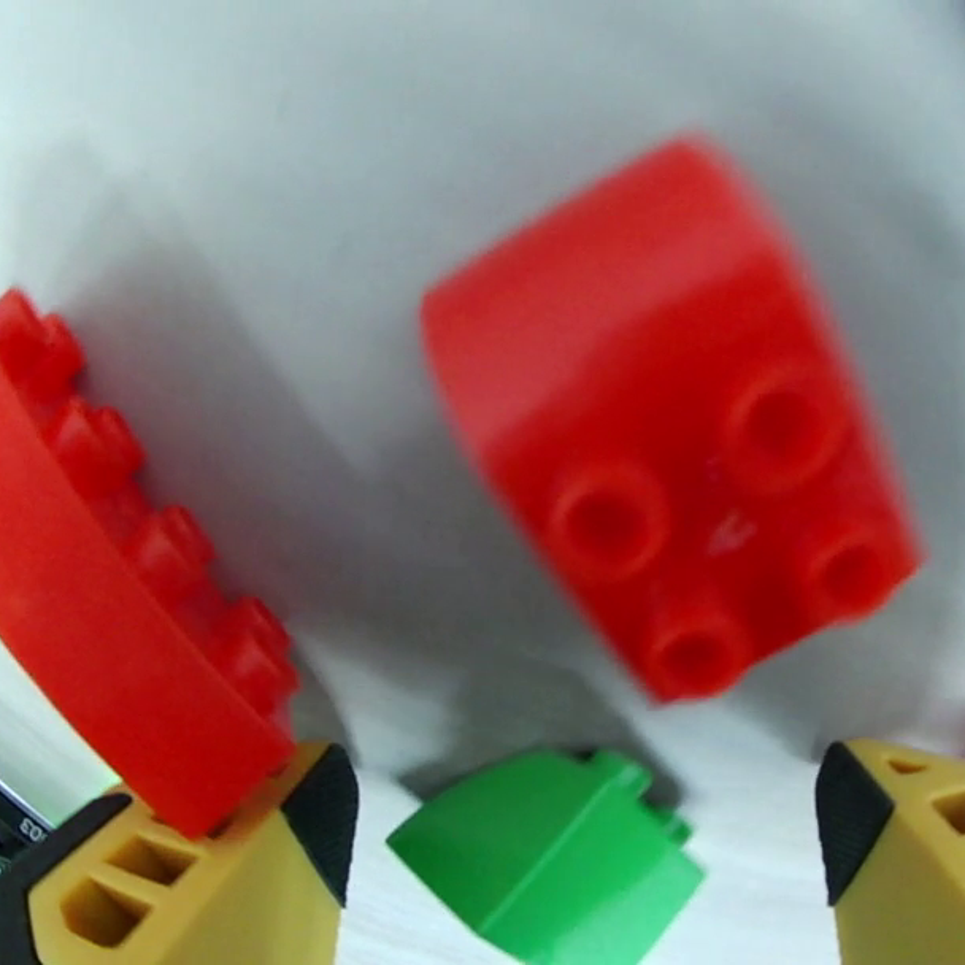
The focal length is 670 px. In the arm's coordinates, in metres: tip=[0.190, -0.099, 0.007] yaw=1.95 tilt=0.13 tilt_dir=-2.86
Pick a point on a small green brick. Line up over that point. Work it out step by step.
Small green brick: pixel (545, 857)
Going straight down, the gripper lands at: (577, 802)
Error right in the image ≈ -0.005 m
Error up in the image ≈ 0.004 m
Image right, in the arm's axes = (cos(yaw), sin(yaw)) = (cos(1.95), sin(1.95)) = (-0.370, 0.929)
Image up, in the arm's axes = (-sin(yaw), cos(yaw)) = (-0.929, -0.370)
Move = error right × image right + error up × image up = -0.005 × (-0.370, 0.929) + 0.004 × (-0.929, -0.370) = (-0.002, -0.006) m
Target = tip + move = (0.190, -0.099) + (-0.002, -0.006) = (0.188, -0.105) m
Length of the move = √((-0.002)² + (-0.006)²) = 0.006 m
Already lined up (within 0.02 m)? 0.006 < 0.02, so yes
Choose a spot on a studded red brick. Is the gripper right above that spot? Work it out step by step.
Studded red brick: pixel (84, 556)
Going straight down, the gripper lands at: (577, 802)
Error right in the image ≈ -0.049 m
Error up in the image ≈ 0.052 m
Image right, in the arm's axes = (cos(yaw), sin(yaw)) = (cos(1.95), sin(1.95)) = (-0.370, 0.929)
Image up, in the arm's axes = (-sin(yaw), cos(yaw)) = (-0.929, -0.370)
Move = error right × image right + error up × image up = -0.049 × (-0.370, 0.929) + 0.052 × (-0.929, -0.370) = (-0.030, -0.065) m
Target = tip + move = (0.190, -0.099) + (-0.030, -0.065) = (0.160, -0.164) m
Length of the move = √((-0.030)² + (-0.065)²) = 0.072 m
Lined up (within 0.02 m)? 0.072 ≥ 0.02, so no
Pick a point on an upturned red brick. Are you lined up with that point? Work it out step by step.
Upturned red brick: pixel (672, 411)
Going straight down, the gripper lands at: (577, 802)
Error right in the image ≈ 0.007 m
Error up in the image ≈ 0.063 m
Image right, in the arm's axes = (cos(yaw), sin(yaw)) = (cos(1.95), sin(1.95)) = (-0.370, 0.929)
Image up, in the arm's axes = (-sin(yaw), cos(yaw)) = (-0.929, -0.370)
Move = error right × image right + error up × image up = 0.007 × (-0.370, 0.929) + 0.063 × (-0.929, -0.370) = (-0.061, -0.017) m
Target = tip + move = (0.190, -0.099) + (-0.061, -0.017) = (0.129, -0.116) m
Length of the move = √((-0.061)² + (-0.017)²) = 0.063 m
Lined up (within 0.02 m)? 0.063 ≥ 0.02, so no
